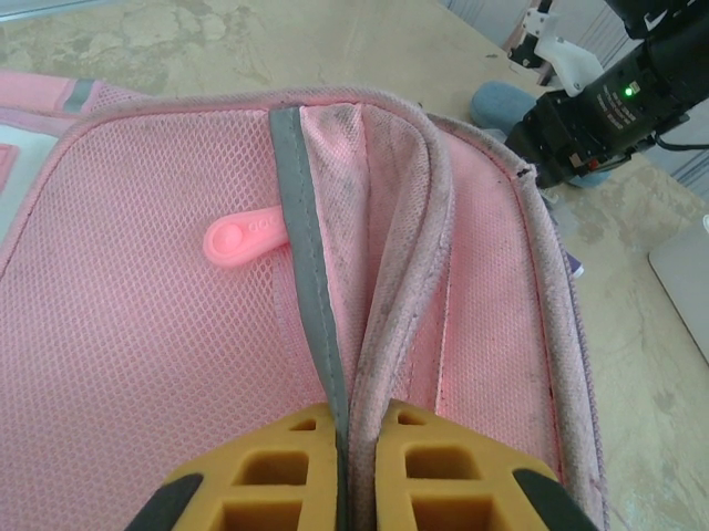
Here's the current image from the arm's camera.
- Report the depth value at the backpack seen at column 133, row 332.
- Approximately 5.5 in
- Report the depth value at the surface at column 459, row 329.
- Approximately 4.2 in
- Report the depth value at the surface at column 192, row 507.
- Approximately 2.2 in
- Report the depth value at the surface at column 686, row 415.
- Approximately 13.3 in
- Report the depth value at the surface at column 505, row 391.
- Approximately 3.8 in
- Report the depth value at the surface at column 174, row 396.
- Approximately 5.2 in
